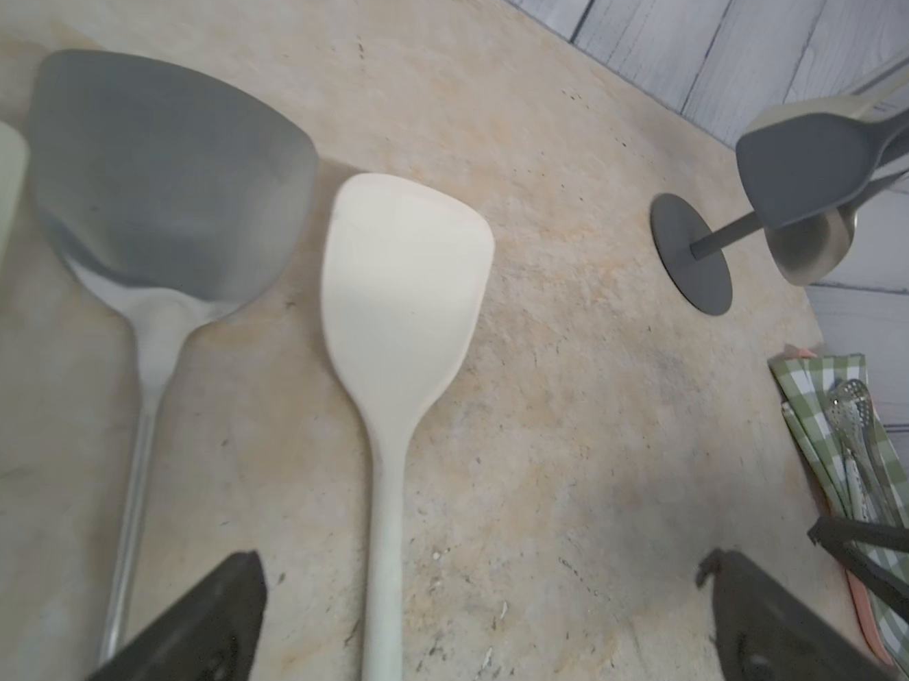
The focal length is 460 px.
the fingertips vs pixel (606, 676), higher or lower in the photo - Higher.
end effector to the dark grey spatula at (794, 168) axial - 320 mm.
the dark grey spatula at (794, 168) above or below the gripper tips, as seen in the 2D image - Above.
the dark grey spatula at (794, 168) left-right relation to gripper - Right.
